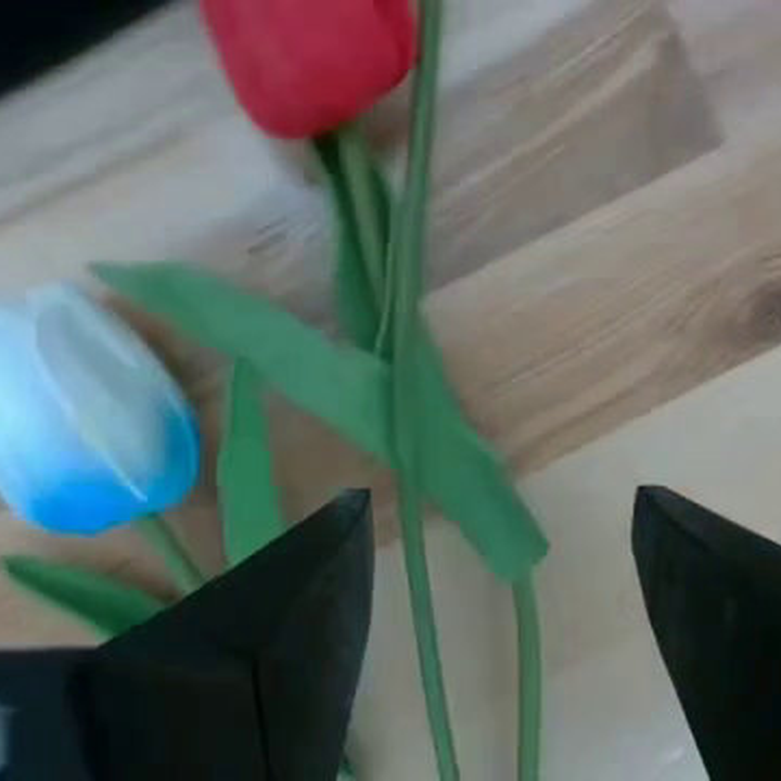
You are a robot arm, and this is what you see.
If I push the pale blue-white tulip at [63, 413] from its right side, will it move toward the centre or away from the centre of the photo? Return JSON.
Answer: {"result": "away from the centre"}
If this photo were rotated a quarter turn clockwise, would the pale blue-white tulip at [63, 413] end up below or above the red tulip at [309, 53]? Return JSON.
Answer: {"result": "above"}
